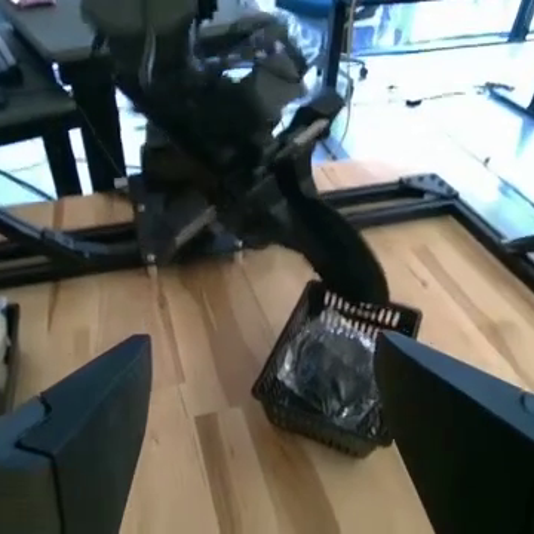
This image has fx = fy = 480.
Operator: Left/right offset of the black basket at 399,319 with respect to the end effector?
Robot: Right: 15.3 cm.
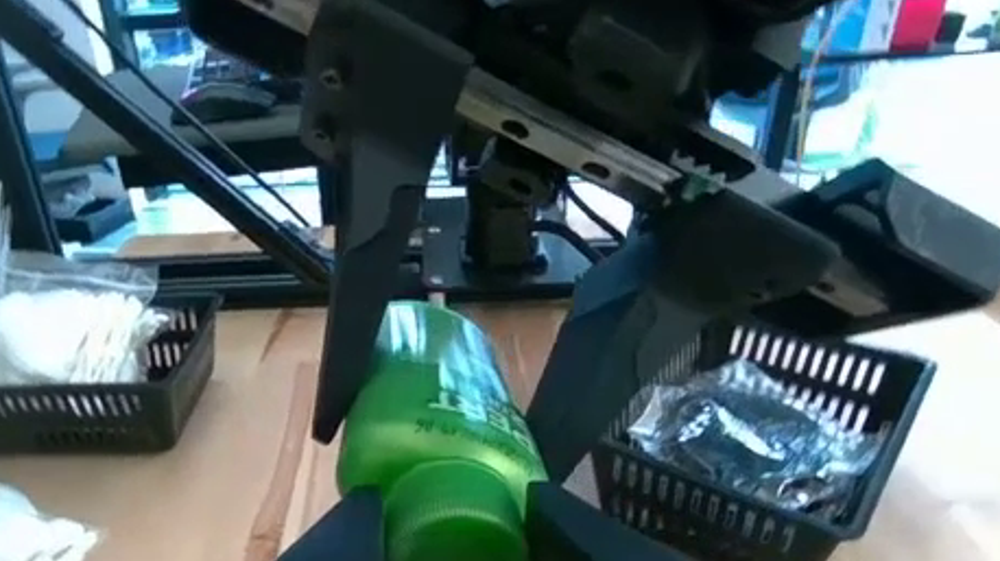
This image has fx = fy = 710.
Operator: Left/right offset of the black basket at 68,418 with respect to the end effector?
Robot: Left: 18.8 cm.
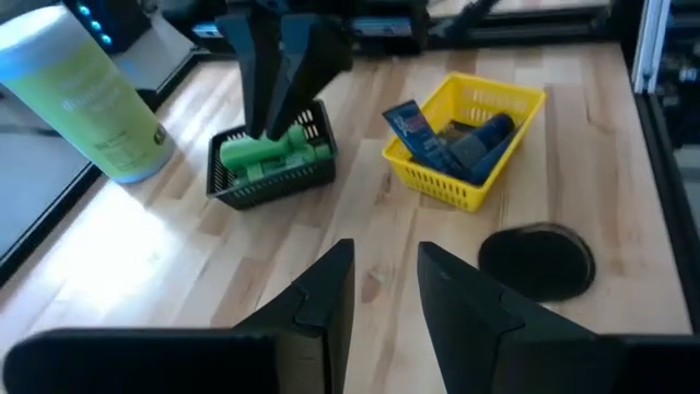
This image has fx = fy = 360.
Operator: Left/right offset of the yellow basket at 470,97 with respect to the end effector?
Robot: Right: 13.2 cm.
